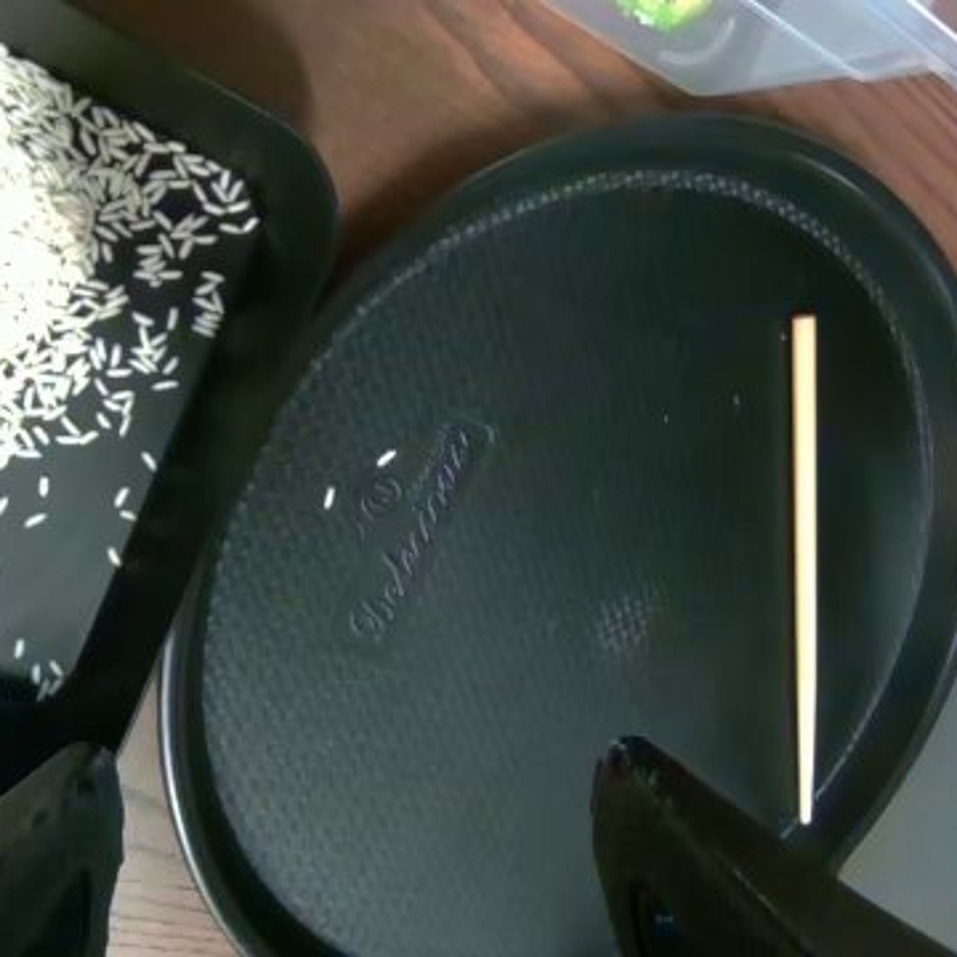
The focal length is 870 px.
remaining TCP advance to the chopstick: 24.6 centimetres
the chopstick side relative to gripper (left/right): right
